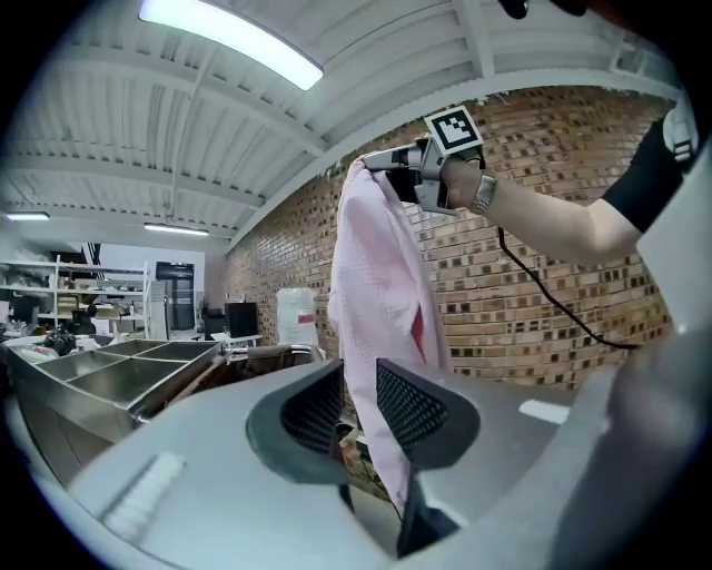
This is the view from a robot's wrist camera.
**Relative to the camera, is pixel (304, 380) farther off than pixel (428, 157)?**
No.

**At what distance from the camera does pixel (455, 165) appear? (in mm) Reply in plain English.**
Relative to the camera, pixel (455, 165) sits at a depth of 187 mm.

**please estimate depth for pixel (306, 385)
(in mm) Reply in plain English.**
Pixel (306, 385) sits 64 mm from the camera.

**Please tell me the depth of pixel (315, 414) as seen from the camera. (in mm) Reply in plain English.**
Pixel (315, 414) has a depth from the camera of 66 mm.

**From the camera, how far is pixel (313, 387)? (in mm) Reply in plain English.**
Measured from the camera, pixel (313, 387) is 66 mm away.

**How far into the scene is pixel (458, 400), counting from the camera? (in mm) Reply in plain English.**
The distance between the lens and pixel (458, 400) is 50 mm.

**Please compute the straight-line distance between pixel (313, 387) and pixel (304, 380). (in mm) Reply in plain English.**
A string stretched from pixel (313, 387) to pixel (304, 380) would measure 6 mm.

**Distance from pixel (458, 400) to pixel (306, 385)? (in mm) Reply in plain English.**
The distance separating pixel (306, 385) and pixel (458, 400) is roughly 62 mm.

